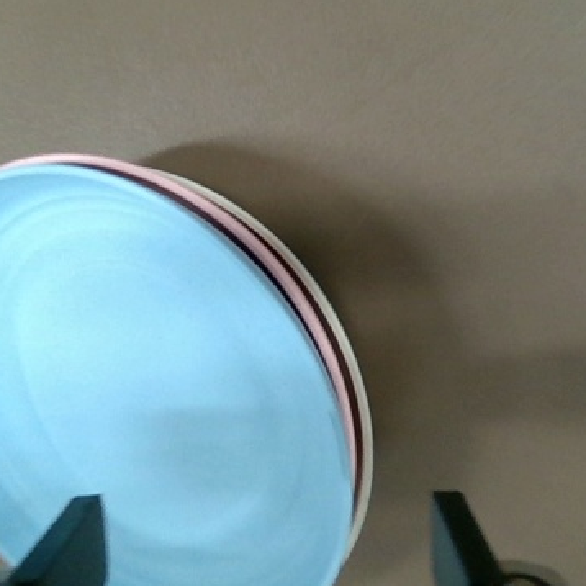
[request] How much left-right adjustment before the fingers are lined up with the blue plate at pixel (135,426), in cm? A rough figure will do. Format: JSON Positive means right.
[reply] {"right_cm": -6}
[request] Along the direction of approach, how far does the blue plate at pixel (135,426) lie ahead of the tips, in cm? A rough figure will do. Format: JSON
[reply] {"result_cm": 8}
